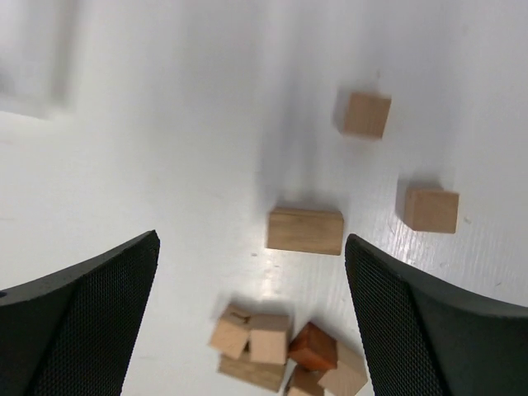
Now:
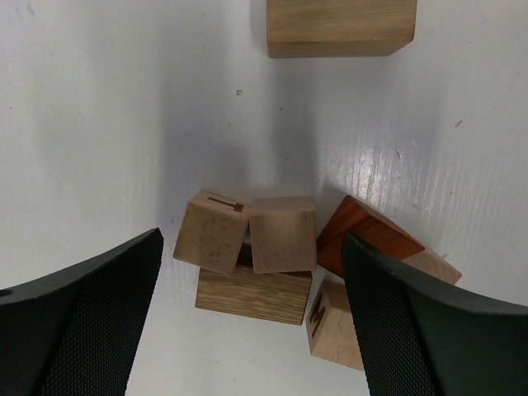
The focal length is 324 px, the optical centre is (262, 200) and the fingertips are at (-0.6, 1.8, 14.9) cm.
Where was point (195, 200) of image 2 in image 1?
[224, 316]
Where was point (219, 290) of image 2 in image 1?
[231, 364]
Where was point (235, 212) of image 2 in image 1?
[244, 323]
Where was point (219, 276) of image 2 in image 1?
[232, 356]
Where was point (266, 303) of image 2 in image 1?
[258, 376]
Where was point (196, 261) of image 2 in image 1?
[221, 348]
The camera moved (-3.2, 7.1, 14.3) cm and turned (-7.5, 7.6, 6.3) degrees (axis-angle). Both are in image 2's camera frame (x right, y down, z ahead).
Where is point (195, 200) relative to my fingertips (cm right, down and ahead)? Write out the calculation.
In image 1: (224, 316)
Lens distortion: small
Corrected for the turn = (224, 316) rotated by (7.5, -7.6, -6.3) degrees = (192, 278)
Parallax in y = 278 - 200 = 78 px
Pixels from centre = 278 - 200 = 78 px
Depth = (focal length * move down - pixels from centre * move ahead) / parallax = (324 * 7.1 - 78 * 14.3) / 78 = (2300.4 - 1115.4) / 78 = 1185 / 78 = 15.2 cm
Right of the camera = (x - centre x) * depth / focal length = (195 - 262) * 15.2 / 324 = -3.1 cm
Down from the camera = (y - centre y) * depth / focal length = (200 - 200) * 15.2 / 324 = 0.0 cm
From the fingertips = (right, down, depth) - fingertips = (-3.1, 0.0, 15.2) - (-0.6, 1.8, 14.9) = (-2.5, -1.8, 0.3) cm
Between the fingers? maybe
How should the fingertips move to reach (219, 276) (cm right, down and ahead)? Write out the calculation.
In image 1: (232, 356)
Lens distortion: small, but there's too little parallax to triangulate reliably
Depth by eye: about 17.0 cm
Right of the camera = (x - centre x) * depth / focal length = (219 - 262) * 17.0 / 324 = -2.3 cm
Down from the camera = (y - centre y) * depth / focal length = (276 - 200) * 17.0 / 324 = 4.0 cm
From the fingertips = (right, down, depth) - fingertips = (-2.3, 4.0, 17.0) - (-0.6, 1.8, 14.9) = (-1.7, 2.2, 2.1) cm
Between the fingers? no
